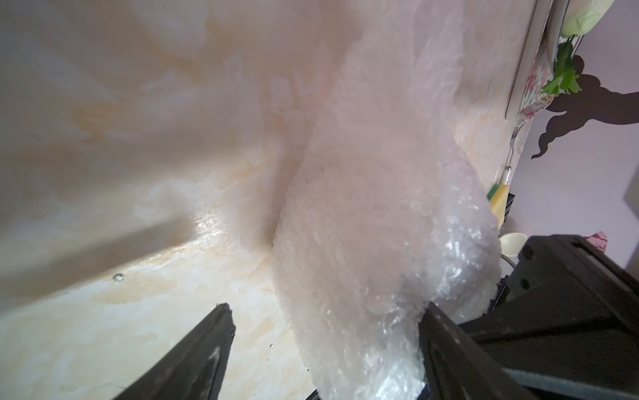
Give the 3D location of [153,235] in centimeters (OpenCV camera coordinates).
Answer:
(-7.6, 1.8, 10.2)

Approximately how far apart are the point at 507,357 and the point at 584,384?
0.069 ft

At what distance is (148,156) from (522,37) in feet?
1.411

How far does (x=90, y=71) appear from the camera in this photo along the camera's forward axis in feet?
0.243

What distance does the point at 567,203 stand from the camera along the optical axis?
1.707 ft

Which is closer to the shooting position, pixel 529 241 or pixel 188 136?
pixel 188 136

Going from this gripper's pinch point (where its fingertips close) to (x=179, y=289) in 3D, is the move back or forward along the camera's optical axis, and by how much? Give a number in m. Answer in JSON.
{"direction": "forward", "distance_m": 0.022}

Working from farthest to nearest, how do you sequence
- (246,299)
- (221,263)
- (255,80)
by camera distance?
1. (246,299)
2. (221,263)
3. (255,80)

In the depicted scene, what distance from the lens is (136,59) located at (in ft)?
0.263

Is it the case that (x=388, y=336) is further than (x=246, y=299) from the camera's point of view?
No

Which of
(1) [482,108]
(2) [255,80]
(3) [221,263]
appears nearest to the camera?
(2) [255,80]

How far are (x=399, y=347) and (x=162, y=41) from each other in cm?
14.3

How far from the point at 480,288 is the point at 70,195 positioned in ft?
0.581

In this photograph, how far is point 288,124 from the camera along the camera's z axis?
12.5 centimetres

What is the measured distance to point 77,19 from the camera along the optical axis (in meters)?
0.069

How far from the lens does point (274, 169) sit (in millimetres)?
128

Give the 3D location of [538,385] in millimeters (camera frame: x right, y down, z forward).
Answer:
(85, 70, 87)

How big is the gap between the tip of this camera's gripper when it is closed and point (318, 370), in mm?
24

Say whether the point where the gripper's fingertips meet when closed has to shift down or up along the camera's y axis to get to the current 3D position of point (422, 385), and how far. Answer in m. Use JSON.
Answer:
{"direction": "down", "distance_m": 0.030}

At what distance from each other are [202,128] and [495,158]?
461 mm

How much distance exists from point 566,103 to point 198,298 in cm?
73.3

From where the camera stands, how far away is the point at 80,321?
0.312ft

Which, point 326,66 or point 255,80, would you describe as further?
point 326,66

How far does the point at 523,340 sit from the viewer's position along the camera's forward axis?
0.095m

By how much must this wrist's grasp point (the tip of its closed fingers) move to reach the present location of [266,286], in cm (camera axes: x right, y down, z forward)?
(-3.7, 0.9, 5.9)

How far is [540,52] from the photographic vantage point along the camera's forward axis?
0.319 metres

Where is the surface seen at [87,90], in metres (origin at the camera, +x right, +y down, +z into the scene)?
(-0.079, -0.033, 0.075)
